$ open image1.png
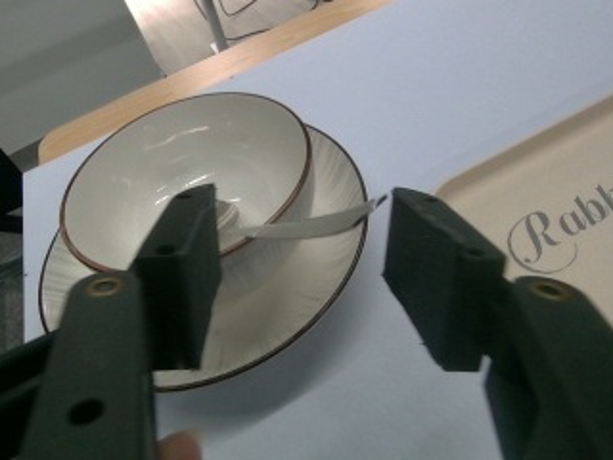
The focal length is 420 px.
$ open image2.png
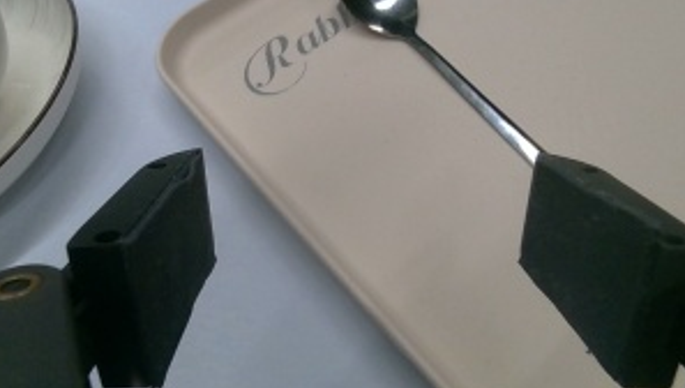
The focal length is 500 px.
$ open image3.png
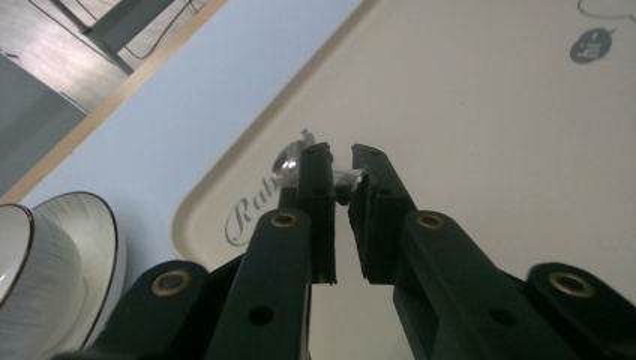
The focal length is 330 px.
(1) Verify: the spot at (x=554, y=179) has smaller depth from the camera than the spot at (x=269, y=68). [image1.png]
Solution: Yes
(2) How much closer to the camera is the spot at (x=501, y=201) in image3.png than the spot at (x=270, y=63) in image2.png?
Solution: 0.057 m
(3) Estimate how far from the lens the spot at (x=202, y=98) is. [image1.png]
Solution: 0.215 m
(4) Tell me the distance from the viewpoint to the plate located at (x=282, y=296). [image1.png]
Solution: 0.207 m
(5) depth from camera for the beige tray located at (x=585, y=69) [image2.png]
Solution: 0.208 m
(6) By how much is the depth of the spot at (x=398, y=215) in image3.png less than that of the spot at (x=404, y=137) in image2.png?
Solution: 0.115 m
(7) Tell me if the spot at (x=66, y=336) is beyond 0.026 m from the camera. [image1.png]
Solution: Yes
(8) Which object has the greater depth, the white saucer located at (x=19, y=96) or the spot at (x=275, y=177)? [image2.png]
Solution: The white saucer located at (x=19, y=96)
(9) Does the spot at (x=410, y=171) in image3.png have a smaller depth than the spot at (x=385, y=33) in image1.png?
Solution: Yes
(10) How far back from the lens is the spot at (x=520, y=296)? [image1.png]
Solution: 0.076 m
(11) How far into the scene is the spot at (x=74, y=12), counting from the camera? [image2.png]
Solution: 0.220 m
